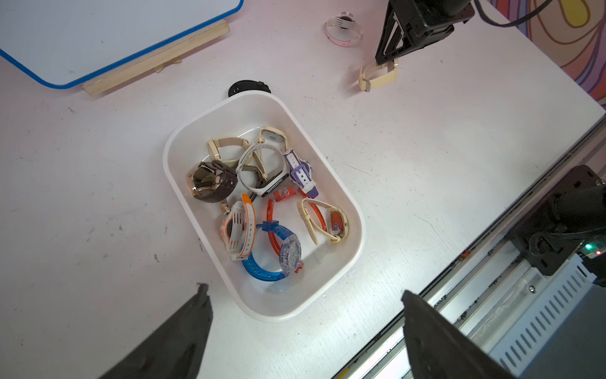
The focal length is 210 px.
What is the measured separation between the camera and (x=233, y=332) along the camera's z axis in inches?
10.22

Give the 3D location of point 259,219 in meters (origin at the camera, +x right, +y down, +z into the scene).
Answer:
(-0.062, 0.043, 0.295)

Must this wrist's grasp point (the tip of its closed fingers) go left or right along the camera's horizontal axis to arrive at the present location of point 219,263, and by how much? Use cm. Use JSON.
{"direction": "left", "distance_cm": 8.8}

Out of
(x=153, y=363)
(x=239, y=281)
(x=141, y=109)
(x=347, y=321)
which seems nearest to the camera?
(x=153, y=363)

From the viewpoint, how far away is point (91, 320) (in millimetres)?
251

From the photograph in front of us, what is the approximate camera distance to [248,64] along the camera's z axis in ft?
1.206

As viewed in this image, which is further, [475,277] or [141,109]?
[141,109]

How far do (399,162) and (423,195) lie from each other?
58 mm

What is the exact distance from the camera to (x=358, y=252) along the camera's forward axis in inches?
9.14

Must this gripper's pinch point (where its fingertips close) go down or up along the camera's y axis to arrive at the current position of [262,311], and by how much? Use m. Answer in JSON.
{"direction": "down", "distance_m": 0.069}

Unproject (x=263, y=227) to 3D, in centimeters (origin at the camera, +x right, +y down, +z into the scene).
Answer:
(-4.9, 4.6, 25.6)

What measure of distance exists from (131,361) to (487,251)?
0.407 m

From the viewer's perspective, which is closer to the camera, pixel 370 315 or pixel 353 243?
pixel 353 243

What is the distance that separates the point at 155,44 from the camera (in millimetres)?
311

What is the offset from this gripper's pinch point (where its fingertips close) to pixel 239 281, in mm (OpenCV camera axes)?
(-74, 51, 146)

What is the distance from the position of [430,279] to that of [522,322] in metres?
0.129

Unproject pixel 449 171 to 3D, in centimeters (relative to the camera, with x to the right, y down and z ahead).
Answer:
(23.5, -2.3, 34.1)

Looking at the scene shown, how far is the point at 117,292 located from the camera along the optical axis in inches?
10.28

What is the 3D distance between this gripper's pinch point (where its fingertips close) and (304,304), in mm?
136

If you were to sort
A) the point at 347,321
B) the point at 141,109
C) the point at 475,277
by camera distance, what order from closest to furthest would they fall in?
the point at 347,321, the point at 475,277, the point at 141,109

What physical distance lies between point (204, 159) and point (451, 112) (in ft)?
1.367

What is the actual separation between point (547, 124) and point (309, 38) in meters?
0.455

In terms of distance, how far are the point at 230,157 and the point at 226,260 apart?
5.67 inches

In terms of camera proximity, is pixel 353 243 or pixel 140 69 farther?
pixel 140 69

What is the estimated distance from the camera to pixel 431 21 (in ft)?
0.783

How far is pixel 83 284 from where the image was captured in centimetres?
26.1

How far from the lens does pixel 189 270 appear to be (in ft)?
0.898
